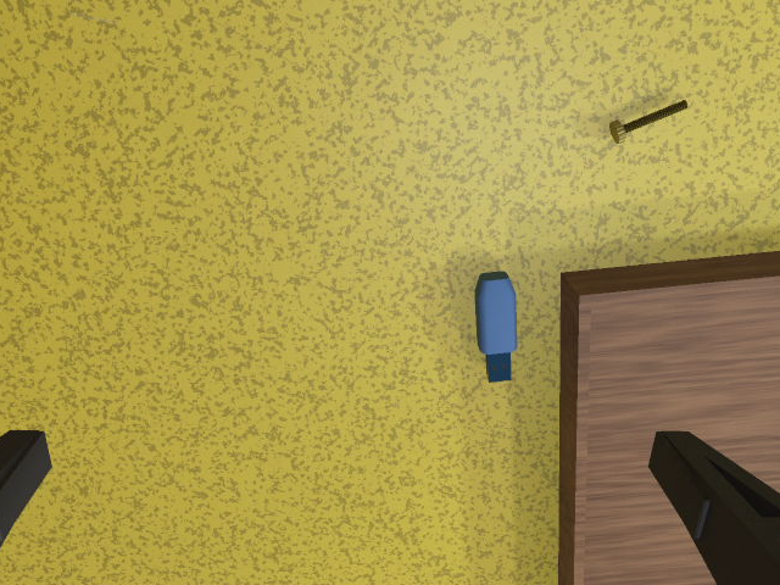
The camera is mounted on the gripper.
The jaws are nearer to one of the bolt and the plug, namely the plug.
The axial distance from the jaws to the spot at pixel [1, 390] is 0.116 m.
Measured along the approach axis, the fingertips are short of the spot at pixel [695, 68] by 0.117 m.
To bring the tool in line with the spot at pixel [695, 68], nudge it right.
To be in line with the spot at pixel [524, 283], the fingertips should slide 0.058 m right.
